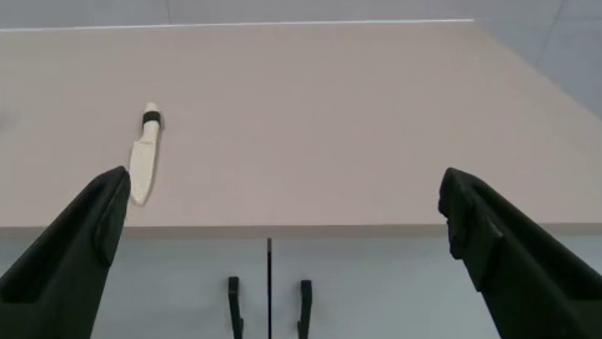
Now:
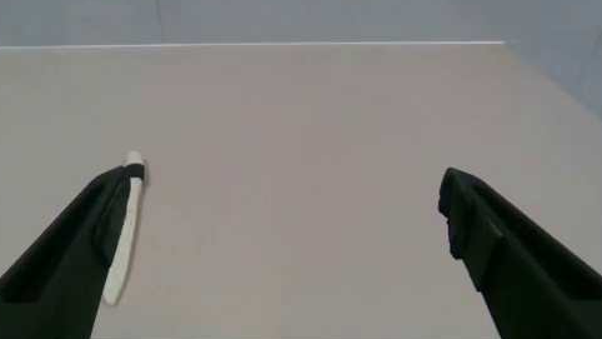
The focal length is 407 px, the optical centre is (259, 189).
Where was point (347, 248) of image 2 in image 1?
[326, 165]
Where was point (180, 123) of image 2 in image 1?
[188, 83]
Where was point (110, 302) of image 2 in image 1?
[139, 202]
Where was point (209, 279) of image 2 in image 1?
[216, 187]
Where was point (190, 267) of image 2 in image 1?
[201, 180]
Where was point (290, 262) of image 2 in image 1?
[280, 175]
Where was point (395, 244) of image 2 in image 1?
[364, 162]
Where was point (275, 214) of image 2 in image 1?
[268, 144]
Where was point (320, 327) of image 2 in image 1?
[303, 216]
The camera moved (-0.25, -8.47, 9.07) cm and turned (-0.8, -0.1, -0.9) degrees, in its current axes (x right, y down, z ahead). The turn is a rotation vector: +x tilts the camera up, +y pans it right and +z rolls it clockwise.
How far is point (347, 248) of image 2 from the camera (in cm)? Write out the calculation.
In image 1: (326, 165)
Lens distortion: small
Corrected for the turn = (326, 165) rotated by (0.8, 0.1, 0.9) degrees = (327, 160)
Shift in y = 160 - 248 = -88 px
Pixels from centre = 160 - 189 = -29 px
Depth = (focal length * move down - pixels from centre * move ahead) / shift = (407 * (-8.47) - (-29) * 9.07) / (-88) = (-3447.29 - (-263.03)) / (-88) = -3184.26 / (-88) = 36.2 cm
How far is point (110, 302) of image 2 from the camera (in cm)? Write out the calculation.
In image 1: (139, 202)
Lens distortion: small
Corrected for the turn = (139, 202) rotated by (0.8, 0.1, 0.9) degrees = (140, 194)
Shift in y = 194 - 302 = -108 px
Pixels from centre = 194 - 189 = 5 px
Depth = (focal length * move down - pixels from centre * move ahead) / shift = (407 * (-8.47) - 5 * 9.07) / (-108) = (-3447.29 - 45.35) / (-108) = -3492.64 / (-108) = 32.3 cm
